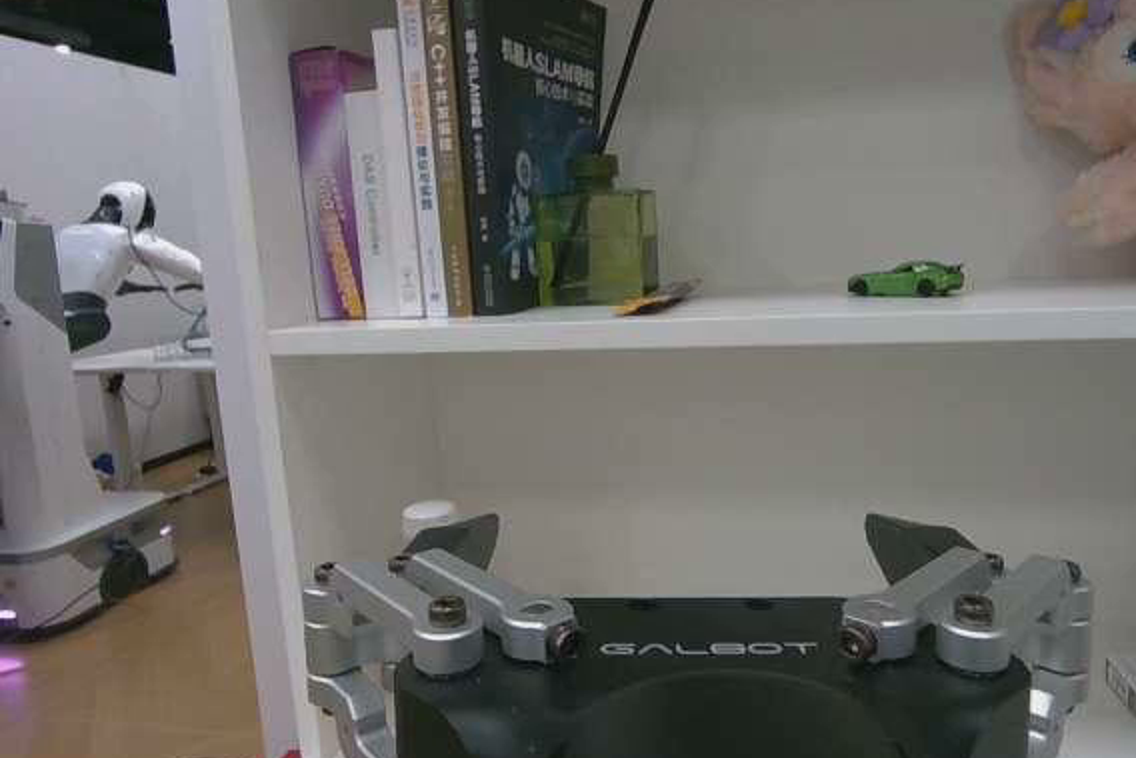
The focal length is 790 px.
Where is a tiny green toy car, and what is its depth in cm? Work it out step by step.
Position in the image: (905, 279)
Edges: (849, 279), (967, 279)
Size in the image = 967 - 849 = 118 px
Real size ≈ 8.2 cm
Depth = focal length * real size / size in the image = 790 * 8.2 / 118 = 54.9 cm
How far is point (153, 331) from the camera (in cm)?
395.6
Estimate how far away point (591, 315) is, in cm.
55.8
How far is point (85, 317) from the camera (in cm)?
257.3
